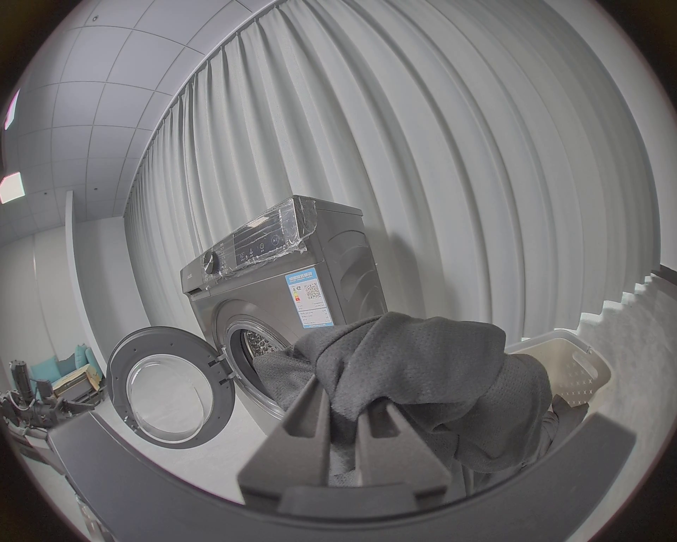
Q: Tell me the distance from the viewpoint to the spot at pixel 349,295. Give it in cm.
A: 39.1 centimeters
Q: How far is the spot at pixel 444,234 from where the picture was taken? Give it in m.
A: 0.730 meters
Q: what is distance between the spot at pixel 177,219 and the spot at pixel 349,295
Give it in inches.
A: 71.8 inches
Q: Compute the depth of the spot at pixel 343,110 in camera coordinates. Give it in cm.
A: 73.9 centimeters
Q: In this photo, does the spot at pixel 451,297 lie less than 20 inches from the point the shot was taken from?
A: no
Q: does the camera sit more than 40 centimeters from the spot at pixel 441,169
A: yes
